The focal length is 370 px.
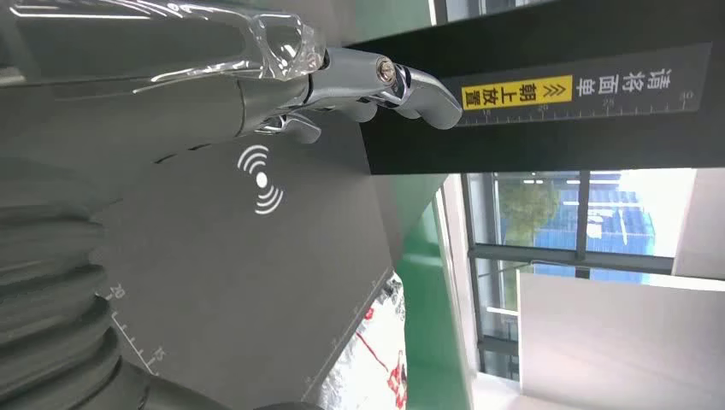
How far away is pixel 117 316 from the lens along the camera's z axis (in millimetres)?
186

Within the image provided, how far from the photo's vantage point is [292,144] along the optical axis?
0.315m

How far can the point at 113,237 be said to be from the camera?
0.601 feet
